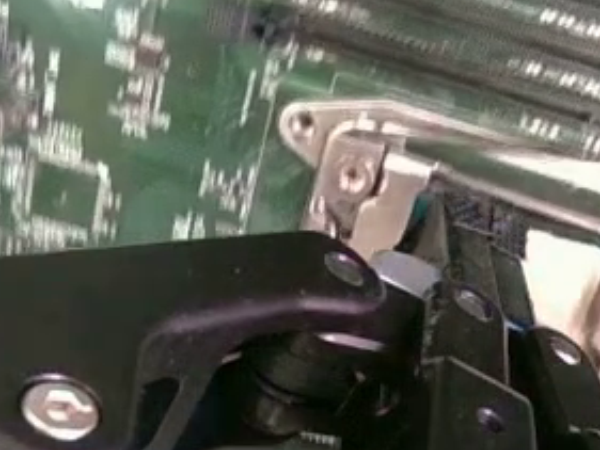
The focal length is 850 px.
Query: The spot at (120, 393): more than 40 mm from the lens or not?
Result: yes
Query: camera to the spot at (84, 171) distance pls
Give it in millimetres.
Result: 185 mm
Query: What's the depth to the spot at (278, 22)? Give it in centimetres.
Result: 15.7 cm
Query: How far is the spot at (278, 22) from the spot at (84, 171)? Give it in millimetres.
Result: 56 mm
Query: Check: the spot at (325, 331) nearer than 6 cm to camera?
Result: no
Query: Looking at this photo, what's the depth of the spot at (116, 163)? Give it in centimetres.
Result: 18.3 cm
